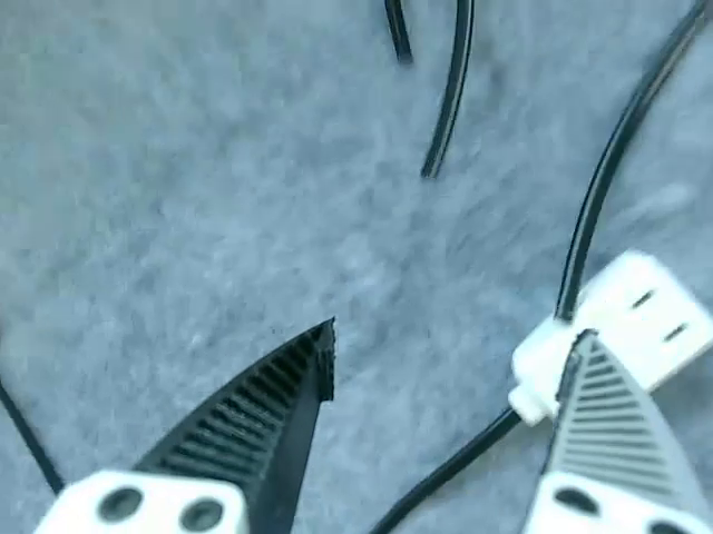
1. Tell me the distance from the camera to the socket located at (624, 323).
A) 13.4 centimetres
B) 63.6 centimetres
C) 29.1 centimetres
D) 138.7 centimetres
A)
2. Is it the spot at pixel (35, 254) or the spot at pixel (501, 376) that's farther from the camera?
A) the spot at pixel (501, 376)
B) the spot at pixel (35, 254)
B)
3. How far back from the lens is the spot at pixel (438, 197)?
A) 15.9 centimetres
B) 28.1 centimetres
A)
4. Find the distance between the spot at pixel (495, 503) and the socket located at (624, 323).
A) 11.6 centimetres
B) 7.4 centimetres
B)
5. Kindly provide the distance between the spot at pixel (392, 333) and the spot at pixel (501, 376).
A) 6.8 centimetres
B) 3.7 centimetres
B)
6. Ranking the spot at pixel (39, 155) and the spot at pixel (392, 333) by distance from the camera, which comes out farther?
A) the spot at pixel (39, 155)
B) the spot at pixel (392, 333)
A)
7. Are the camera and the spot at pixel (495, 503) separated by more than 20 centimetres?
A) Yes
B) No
B)
